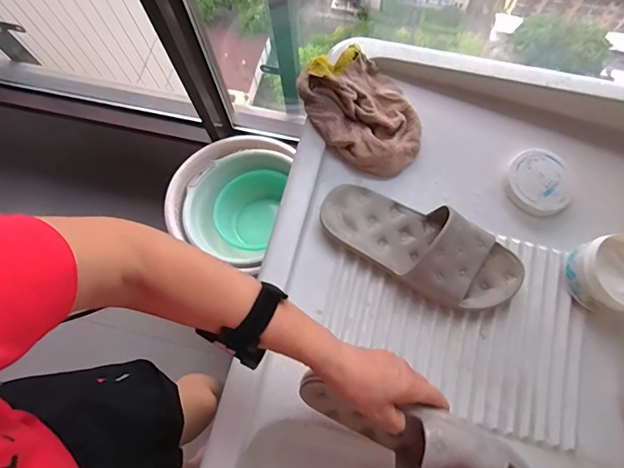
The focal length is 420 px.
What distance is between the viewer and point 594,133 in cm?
60.6

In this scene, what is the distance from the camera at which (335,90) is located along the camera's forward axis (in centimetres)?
59.7

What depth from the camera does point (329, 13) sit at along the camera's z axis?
859 millimetres

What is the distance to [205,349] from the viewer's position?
1284 mm

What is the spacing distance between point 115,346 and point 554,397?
1.11m

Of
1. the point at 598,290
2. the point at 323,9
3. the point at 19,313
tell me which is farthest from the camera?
the point at 323,9

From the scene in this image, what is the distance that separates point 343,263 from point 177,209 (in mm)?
622

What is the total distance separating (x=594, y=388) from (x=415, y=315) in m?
0.24

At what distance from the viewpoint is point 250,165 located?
3.583 ft

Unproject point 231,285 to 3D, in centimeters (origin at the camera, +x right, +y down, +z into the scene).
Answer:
(-6.9, 4.4, 35.8)

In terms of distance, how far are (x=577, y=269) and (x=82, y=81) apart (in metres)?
1.36

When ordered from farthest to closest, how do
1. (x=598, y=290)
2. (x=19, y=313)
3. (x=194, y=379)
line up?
1. (x=194, y=379)
2. (x=598, y=290)
3. (x=19, y=313)

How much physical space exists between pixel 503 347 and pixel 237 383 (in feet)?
1.11

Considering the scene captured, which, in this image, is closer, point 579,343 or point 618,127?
point 579,343

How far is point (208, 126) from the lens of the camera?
1147mm

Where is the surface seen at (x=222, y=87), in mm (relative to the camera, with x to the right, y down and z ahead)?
(-223, -366, 1050)

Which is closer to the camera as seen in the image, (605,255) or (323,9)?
(605,255)

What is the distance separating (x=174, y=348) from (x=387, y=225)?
933 mm

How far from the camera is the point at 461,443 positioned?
0.41 m

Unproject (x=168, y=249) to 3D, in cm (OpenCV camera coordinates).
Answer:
(-11.5, 1.3, 33.9)

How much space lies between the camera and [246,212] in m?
1.12

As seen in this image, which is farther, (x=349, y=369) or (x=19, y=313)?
(x=349, y=369)

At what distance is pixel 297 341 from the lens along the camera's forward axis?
369mm
